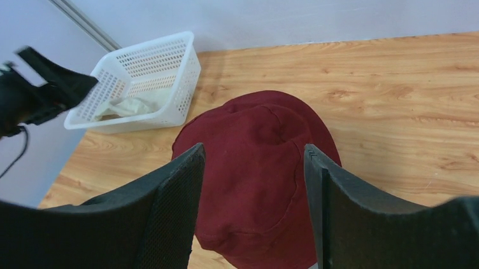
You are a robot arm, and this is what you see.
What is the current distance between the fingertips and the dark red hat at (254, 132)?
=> 4.3 inches
